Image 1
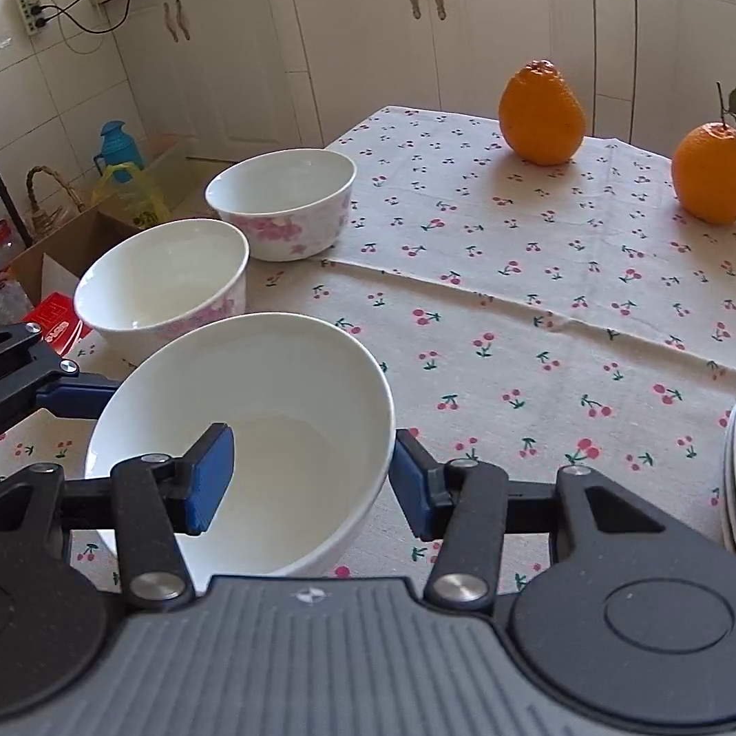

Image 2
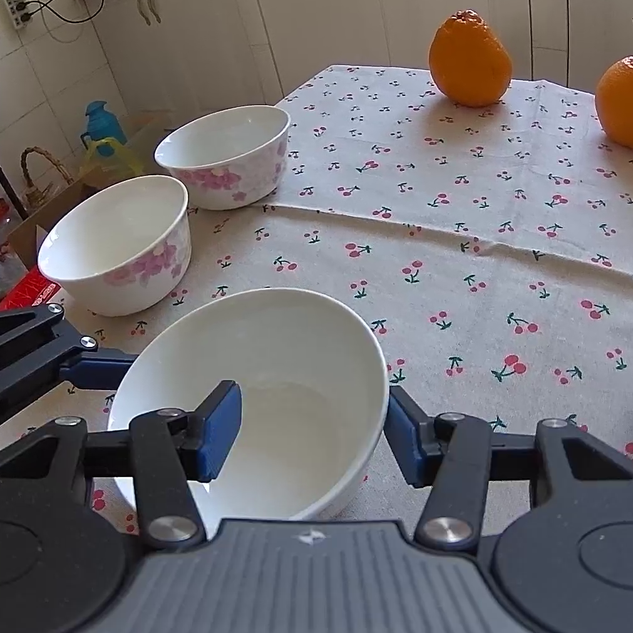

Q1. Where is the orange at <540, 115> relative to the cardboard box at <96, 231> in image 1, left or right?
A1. right

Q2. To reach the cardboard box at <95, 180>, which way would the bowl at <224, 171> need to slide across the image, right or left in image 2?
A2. left

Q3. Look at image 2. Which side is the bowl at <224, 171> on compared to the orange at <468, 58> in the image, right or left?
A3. left

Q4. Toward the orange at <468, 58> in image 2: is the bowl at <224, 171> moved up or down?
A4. up

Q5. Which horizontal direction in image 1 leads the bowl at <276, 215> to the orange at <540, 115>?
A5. right

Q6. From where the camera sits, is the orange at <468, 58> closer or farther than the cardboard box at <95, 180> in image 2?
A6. closer

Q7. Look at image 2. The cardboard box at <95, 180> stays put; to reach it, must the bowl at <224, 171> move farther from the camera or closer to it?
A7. farther

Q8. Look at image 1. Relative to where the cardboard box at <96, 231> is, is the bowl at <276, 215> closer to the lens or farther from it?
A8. closer

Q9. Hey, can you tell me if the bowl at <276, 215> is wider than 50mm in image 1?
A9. yep

